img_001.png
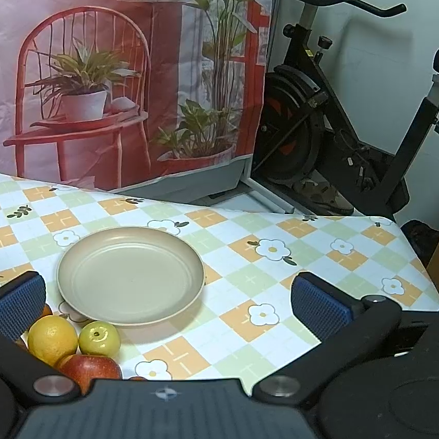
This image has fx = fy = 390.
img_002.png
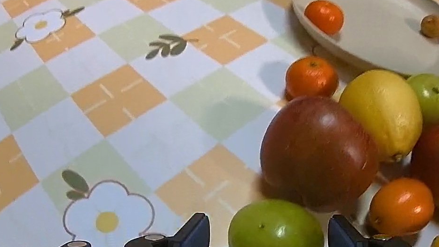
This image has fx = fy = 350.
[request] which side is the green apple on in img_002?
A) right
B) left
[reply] A
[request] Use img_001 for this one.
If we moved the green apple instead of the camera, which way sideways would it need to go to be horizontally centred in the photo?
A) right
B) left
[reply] A
